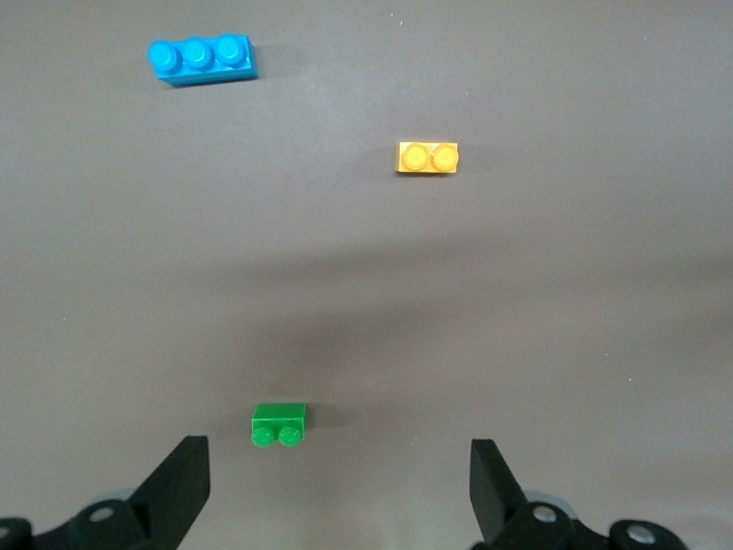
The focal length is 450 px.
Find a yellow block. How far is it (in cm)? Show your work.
Location: (418, 157)
Edges: (397, 157), (458, 157)
Span in the image = 458 - 397 = 61 px
True span ≈ 6.3 cm
Distance from the camera = focal length × true span / span in the image = 450 × 6.3 / 61 = 46.5 cm
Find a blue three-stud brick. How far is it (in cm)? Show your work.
Location: (191, 62)
Edges: (153, 65), (254, 55)
Span in the image = √((254 - 153)² + (65 - 55)²) = 101 px
True span ≈ 9.5 cm
Distance from the camera = focal length × true span / span in the image = 450 × 9.5 / 101 = 42.3 cm
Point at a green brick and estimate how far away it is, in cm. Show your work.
Location: (276, 421)
Edges: (252, 425), (305, 425)
Span in the image = 305 - 252 = 53 px
True span ≈ 6.4 cm
Distance from the camera = focal length × true span / span in the image = 450 × 6.4 / 53 = 54.3 cm
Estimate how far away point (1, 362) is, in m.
0.53
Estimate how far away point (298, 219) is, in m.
0.51
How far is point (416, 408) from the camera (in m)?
0.58
